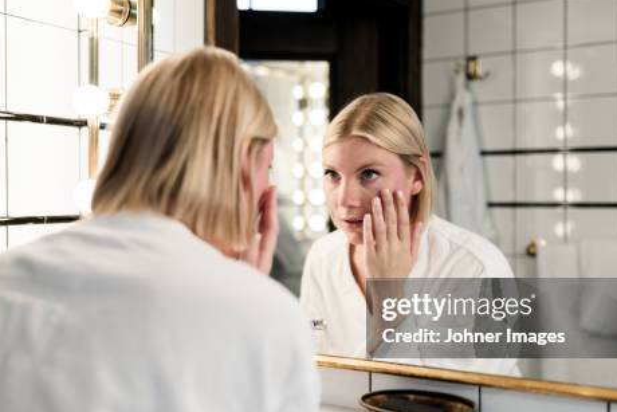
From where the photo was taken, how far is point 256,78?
1.33m

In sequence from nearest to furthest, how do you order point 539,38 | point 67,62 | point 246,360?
point 246,360
point 539,38
point 67,62

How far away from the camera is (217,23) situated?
147cm

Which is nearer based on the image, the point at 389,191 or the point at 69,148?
the point at 389,191

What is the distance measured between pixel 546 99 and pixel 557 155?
0.09m

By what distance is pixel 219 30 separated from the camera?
4.82ft

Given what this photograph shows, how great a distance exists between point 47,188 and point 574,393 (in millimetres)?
995

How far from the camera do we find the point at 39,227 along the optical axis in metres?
1.38

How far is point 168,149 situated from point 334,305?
22.6 inches

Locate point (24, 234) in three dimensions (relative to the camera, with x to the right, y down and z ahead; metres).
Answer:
(-0.53, 0.05, 1.35)

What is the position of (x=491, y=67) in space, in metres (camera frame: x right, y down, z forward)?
(0.29, -0.22, 1.17)

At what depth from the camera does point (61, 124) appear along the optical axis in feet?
4.64

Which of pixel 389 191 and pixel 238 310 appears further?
pixel 389 191

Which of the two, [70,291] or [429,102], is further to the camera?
[429,102]

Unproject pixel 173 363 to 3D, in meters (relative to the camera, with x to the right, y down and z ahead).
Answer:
(-0.12, 0.14, 0.65)

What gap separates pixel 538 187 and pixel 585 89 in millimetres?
158

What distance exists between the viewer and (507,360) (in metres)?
1.16

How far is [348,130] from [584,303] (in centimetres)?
46

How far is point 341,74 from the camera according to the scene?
49.6 inches

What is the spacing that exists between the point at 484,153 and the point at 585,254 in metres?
0.21

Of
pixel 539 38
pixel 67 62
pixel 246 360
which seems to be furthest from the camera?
pixel 67 62

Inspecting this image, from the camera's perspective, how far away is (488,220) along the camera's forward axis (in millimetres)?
1154

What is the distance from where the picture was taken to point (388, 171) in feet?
3.87
